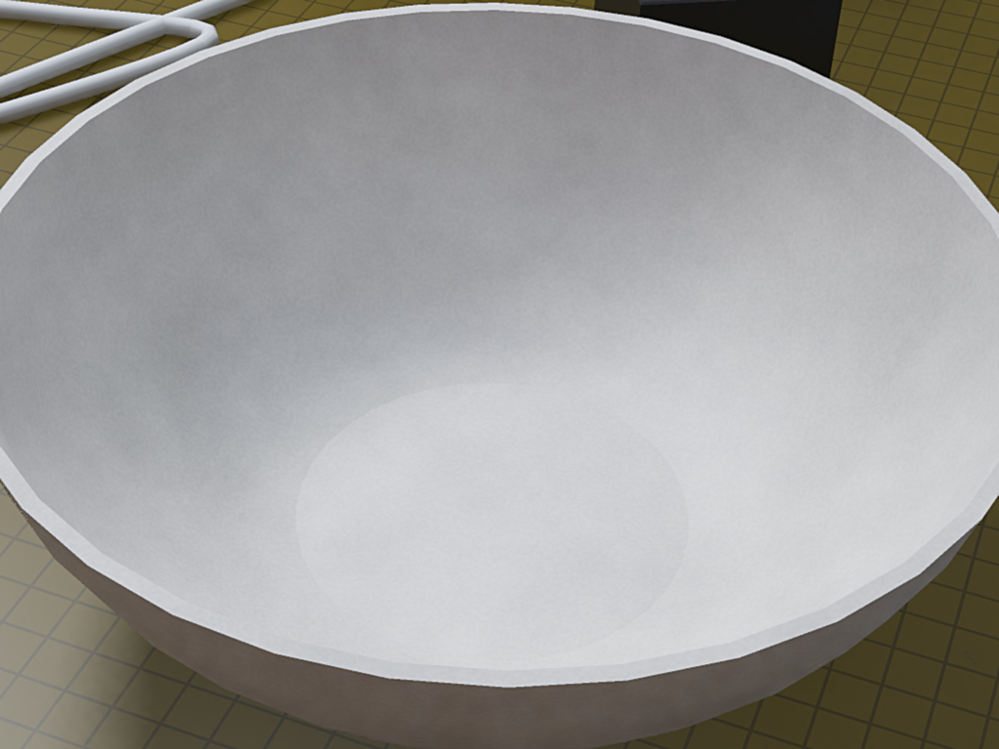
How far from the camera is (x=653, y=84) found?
40.3cm

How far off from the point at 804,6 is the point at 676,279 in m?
0.086

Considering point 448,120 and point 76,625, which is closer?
point 76,625

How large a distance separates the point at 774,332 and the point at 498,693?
15.2 centimetres

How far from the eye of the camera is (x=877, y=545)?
33.4 cm

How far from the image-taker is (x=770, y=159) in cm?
39.3

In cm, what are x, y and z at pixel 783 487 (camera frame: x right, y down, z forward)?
(5.7, 2.2, 36.8)

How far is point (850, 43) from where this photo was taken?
52.2 cm

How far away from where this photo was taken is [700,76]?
1.304 ft

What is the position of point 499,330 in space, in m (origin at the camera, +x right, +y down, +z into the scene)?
(0.000, -0.010, 0.409)

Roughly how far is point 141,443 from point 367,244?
75mm

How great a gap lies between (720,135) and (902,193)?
0.047m

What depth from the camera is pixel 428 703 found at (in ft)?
0.867

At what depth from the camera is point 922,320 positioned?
0.361m

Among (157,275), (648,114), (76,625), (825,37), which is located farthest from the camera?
(825,37)

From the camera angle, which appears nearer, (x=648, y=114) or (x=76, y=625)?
(x=76, y=625)

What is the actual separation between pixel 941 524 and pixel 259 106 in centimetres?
17.1

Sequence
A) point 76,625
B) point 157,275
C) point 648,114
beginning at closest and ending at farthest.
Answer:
point 76,625 < point 157,275 < point 648,114

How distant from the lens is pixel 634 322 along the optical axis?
40.4 cm

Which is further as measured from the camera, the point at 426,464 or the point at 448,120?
the point at 448,120

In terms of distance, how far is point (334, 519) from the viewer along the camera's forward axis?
1.205 ft

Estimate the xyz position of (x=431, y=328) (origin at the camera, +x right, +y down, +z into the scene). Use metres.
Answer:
(-0.015, -0.010, 0.407)

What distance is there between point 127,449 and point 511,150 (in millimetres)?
113
